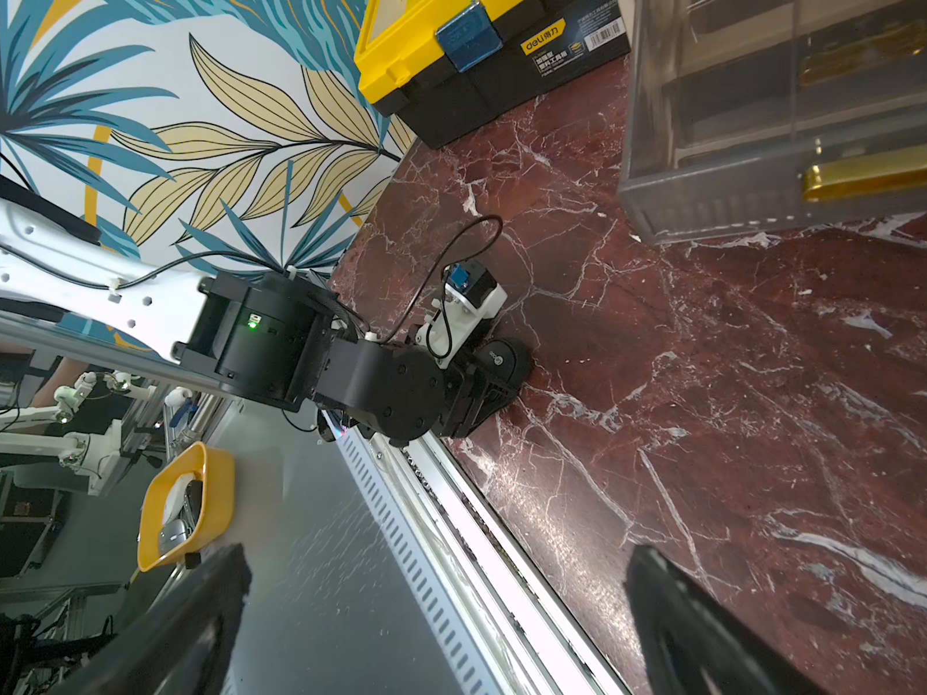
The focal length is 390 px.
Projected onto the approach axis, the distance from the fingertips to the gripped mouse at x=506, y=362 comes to 30 cm.
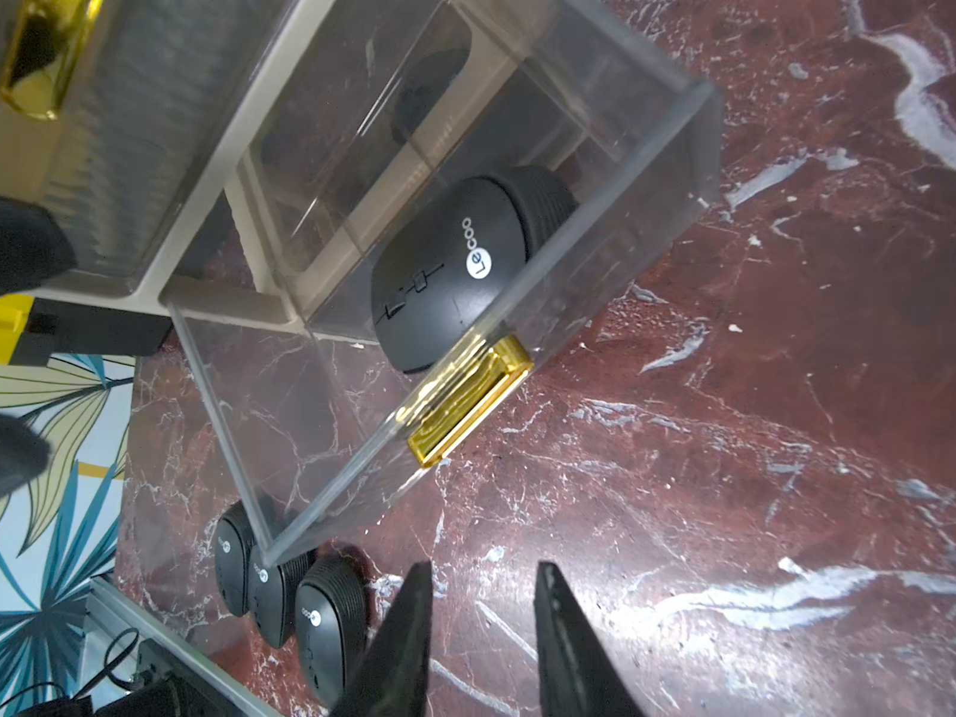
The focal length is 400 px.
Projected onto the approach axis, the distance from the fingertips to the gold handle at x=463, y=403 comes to 4 cm.
